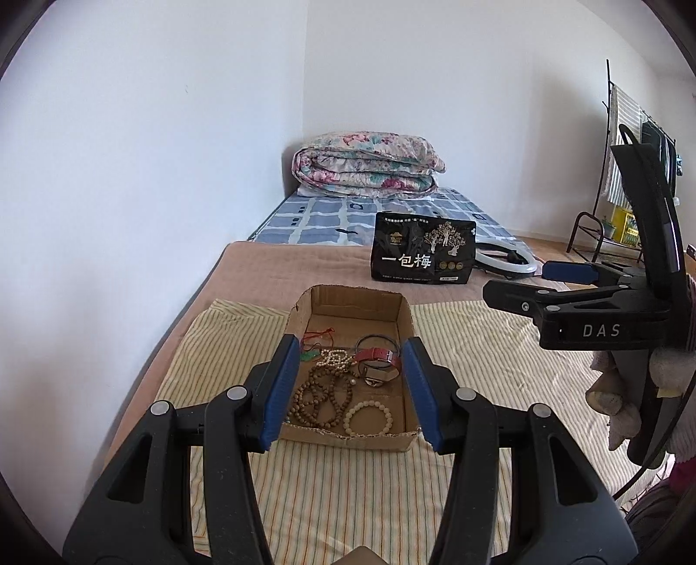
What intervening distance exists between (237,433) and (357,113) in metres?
1.773

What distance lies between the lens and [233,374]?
349 mm

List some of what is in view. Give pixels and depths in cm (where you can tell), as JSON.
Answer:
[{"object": "red watch", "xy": [378, 354], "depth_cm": 33.2}, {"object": "brown bead necklace", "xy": [322, 398]}, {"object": "cardboard box", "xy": [403, 317], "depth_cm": 43.0}, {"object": "white bead bracelet", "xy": [370, 418]}, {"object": "striped cloth", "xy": [226, 348], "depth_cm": 39.0}]

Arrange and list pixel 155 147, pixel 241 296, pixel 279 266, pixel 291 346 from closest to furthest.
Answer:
pixel 291 346 → pixel 155 147 → pixel 241 296 → pixel 279 266

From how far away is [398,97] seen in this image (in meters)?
1.411

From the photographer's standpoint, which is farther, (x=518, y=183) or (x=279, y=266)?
(x=518, y=183)

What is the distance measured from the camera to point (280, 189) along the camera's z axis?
1.204 m

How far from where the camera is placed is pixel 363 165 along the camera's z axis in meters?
1.212

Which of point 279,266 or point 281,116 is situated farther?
point 281,116

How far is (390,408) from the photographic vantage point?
0.317 metres

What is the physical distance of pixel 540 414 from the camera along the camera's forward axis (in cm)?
6.1

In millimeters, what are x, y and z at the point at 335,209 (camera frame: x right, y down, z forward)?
(-57, -273, 1098)

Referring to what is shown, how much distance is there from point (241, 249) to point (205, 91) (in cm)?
42.7

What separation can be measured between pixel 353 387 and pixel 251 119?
33.16 inches

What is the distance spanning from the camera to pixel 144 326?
0.357 metres

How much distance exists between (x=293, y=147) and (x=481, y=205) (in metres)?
1.363

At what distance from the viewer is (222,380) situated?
1.111 feet

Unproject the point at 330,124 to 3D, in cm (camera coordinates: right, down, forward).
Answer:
(-11.7, -95.6, 151.9)
